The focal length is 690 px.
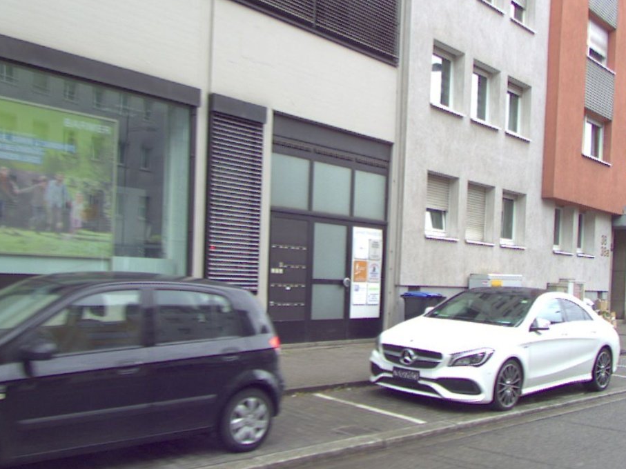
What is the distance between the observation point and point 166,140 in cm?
1096

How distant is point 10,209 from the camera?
864 centimetres

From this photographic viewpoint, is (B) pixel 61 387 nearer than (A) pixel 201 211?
Yes

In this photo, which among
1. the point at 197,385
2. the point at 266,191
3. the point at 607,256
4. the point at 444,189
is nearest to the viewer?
the point at 197,385

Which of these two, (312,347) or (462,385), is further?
(312,347)

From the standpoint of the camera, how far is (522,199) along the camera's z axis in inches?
735

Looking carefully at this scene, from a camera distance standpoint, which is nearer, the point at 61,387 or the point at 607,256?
the point at 61,387

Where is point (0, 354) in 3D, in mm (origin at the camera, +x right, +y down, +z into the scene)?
(-2069, 759, 4378)

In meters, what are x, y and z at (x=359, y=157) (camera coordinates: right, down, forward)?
(0.90, -1.45, 13.74)

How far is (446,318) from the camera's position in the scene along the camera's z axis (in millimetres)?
9017

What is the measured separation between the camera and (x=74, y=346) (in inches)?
190

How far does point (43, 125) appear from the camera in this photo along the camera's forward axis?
353 inches

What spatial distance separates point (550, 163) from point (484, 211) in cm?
310

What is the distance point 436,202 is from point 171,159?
7013mm

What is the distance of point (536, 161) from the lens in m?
18.8

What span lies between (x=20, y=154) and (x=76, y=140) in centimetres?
84

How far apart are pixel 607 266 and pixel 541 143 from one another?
19.2 ft

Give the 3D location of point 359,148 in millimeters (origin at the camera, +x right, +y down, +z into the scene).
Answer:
(898, -1613, 13740)

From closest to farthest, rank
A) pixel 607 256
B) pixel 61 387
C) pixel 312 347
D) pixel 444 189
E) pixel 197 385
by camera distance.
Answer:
pixel 61 387 < pixel 197 385 < pixel 312 347 < pixel 444 189 < pixel 607 256

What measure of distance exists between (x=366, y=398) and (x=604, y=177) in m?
15.9

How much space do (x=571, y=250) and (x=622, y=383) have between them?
33.4 ft

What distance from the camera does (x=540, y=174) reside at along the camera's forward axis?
19.0 m

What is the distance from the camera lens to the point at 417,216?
581 inches
